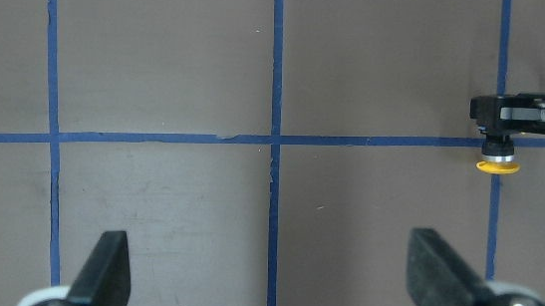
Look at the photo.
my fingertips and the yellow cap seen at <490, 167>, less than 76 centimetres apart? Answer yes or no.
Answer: Yes
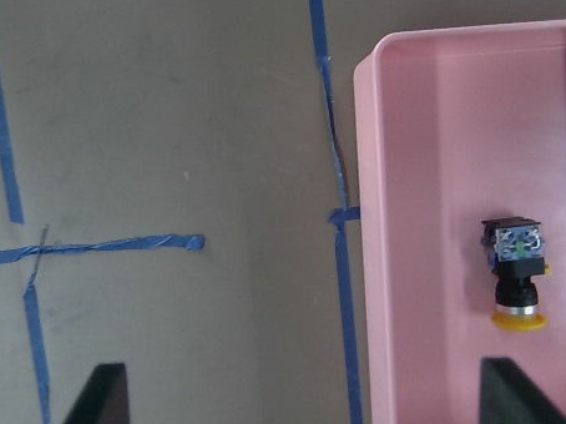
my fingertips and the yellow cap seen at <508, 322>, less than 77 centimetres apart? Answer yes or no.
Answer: Yes
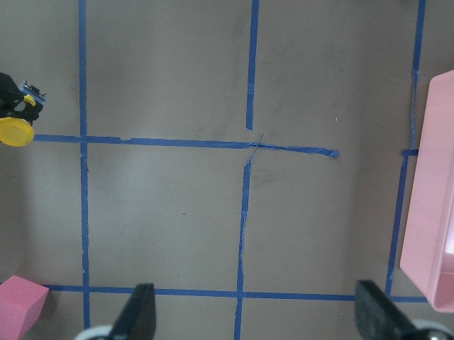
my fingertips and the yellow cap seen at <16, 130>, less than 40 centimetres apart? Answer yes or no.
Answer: Yes
